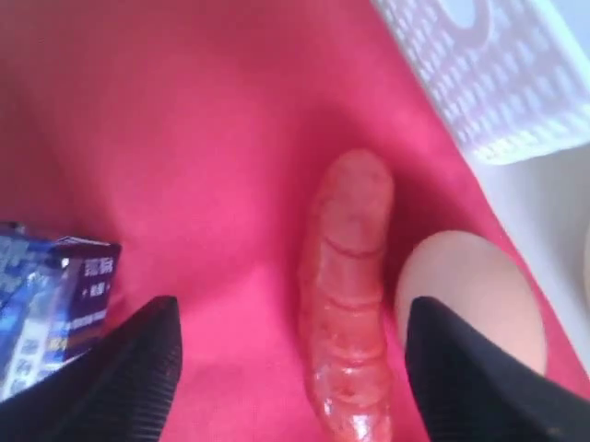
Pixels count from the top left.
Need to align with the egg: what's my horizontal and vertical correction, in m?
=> 0.048 meters right, then 0.005 meters up
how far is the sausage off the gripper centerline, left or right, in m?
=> 0.016 meters right
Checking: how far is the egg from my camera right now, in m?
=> 0.128 meters
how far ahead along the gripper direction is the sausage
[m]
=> 0.022 meters
